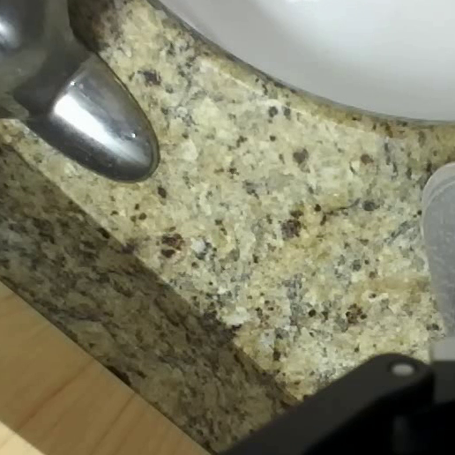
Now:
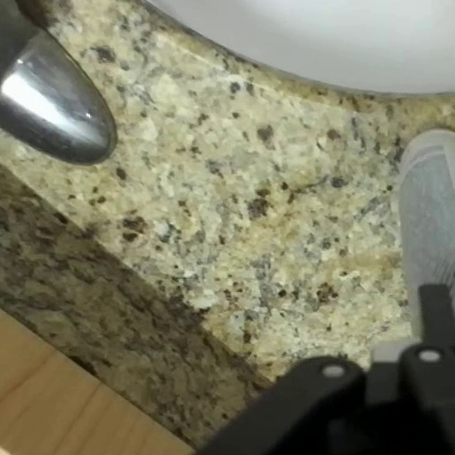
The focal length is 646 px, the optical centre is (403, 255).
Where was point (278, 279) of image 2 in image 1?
[308, 298]
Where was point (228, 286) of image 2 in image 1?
[260, 304]
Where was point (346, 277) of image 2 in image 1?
[374, 299]
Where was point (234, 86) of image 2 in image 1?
[272, 110]
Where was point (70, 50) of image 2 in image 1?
[118, 73]
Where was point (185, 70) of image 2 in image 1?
[226, 94]
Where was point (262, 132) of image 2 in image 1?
[297, 155]
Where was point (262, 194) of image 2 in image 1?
[295, 215]
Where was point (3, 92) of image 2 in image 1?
[55, 112]
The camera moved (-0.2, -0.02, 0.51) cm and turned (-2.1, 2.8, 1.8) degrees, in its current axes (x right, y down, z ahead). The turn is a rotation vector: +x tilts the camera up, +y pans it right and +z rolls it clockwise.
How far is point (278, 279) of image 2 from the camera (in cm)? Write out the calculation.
In image 1: (308, 298)
Lens distortion: small
Without the rotation = (308, 298) rotated by (2.1, -2.8, -1.8) degrees = (277, 278)
Parallax in x = 277 - 278 = -1 px, too small to triangulate
Depth by eye ≈ 35.6 cm
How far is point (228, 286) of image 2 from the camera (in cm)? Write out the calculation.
In image 1: (260, 304)
Lens distortion: small
Without the rotation = (260, 304) rotated by (2.1, -2.8, -1.8) degrees = (228, 286)
Parallax in x = 228 - 228 = 0 px, too small to triangulate
Depth by eye ≈ 35.8 cm
